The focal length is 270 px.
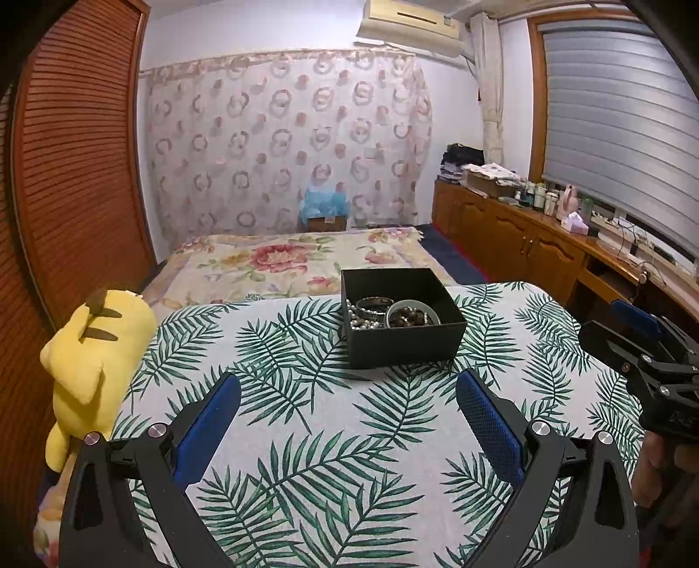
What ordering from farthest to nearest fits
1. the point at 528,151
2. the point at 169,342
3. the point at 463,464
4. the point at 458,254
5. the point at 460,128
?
the point at 460,128, the point at 528,151, the point at 458,254, the point at 169,342, the point at 463,464

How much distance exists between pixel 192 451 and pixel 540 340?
1.371 feet

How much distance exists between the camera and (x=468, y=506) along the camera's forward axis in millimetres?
153

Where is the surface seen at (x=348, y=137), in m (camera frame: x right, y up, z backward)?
(-0.002, 1.239, -1.824)

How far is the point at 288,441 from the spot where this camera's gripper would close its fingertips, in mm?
134

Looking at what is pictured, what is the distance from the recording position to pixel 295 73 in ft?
4.76

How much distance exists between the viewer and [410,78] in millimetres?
1600

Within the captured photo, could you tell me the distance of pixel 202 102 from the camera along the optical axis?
1.37 m

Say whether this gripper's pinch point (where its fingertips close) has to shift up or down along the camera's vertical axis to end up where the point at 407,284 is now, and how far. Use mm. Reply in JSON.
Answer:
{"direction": "up", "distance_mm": 53}

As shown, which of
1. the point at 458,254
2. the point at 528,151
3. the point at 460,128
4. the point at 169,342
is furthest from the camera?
the point at 460,128

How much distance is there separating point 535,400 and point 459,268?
96.9 cm

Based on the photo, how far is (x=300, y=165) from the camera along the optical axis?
6.133ft

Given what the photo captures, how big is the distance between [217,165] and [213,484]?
2.10 m

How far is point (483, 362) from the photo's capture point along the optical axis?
0.29 metres

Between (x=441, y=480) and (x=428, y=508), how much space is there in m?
0.03

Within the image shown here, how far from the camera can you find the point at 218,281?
98.1 cm

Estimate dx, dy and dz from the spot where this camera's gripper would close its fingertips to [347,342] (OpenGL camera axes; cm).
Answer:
(-0.2, -1.6, -17.2)

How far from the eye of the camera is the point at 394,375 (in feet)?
0.92

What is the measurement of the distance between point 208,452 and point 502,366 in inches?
12.53

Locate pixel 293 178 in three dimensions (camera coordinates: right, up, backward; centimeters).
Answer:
(-43.0, 91.7, -190.5)

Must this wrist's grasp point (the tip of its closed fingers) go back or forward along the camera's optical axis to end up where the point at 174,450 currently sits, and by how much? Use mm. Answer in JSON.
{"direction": "back", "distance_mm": 73}

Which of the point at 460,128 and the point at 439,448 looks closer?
the point at 439,448

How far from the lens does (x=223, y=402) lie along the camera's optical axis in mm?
93

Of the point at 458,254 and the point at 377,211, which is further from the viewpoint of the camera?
the point at 377,211

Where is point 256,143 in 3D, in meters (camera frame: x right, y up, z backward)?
(-0.689, 1.145, -1.684)

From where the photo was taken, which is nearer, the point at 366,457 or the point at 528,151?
the point at 366,457

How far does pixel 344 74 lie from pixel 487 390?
2.25 metres
